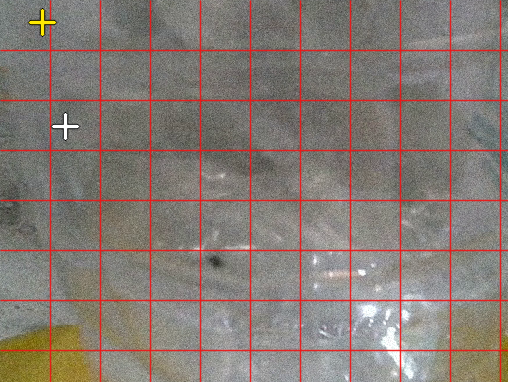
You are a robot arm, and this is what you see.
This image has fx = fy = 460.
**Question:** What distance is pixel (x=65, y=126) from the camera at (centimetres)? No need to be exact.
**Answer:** 9 cm

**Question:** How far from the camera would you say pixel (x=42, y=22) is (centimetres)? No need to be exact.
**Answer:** 8 cm

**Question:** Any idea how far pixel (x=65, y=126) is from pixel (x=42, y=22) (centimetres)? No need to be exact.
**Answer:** 2 cm

